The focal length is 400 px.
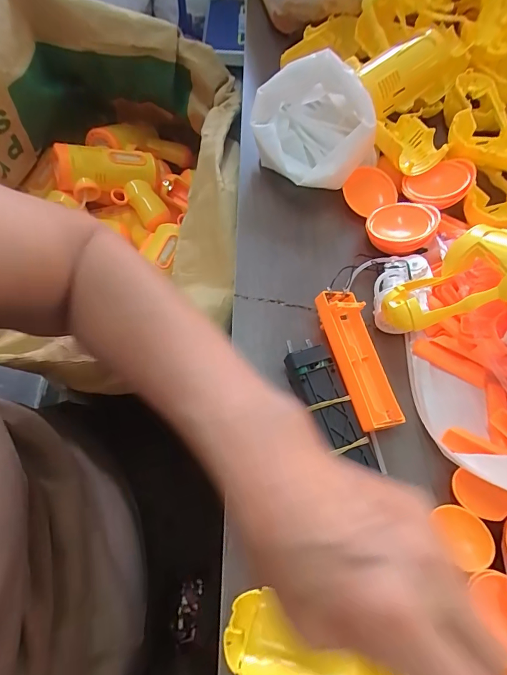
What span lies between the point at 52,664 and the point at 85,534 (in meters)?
0.07

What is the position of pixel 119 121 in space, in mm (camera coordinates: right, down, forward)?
(-213, -343, 633)

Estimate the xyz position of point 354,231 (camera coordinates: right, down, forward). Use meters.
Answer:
(0.094, -0.098, 0.368)

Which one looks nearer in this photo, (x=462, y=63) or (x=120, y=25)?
(x=462, y=63)

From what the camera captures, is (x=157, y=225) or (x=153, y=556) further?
(x=157, y=225)

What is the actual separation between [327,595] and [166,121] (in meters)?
0.69

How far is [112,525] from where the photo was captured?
0.31 m

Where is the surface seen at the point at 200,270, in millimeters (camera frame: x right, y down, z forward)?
(-56, -72, 425)

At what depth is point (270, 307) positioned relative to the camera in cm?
33.9

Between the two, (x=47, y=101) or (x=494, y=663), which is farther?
(x=47, y=101)

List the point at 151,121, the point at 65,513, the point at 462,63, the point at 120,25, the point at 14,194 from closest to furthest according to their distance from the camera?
1. the point at 14,194
2. the point at 65,513
3. the point at 462,63
4. the point at 120,25
5. the point at 151,121

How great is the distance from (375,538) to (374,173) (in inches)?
13.68

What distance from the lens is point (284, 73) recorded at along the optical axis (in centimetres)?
37.8

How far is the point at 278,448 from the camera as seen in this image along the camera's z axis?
0.572 feet

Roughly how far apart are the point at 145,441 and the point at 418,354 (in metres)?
0.27

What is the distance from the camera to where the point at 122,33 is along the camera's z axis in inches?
19.47

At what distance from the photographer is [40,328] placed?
0.844 ft

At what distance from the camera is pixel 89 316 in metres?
0.23

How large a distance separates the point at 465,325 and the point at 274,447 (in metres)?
0.21

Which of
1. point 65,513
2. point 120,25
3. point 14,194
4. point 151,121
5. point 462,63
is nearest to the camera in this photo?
point 14,194

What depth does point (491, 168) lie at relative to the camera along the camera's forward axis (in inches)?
15.90

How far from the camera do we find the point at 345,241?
36.1cm
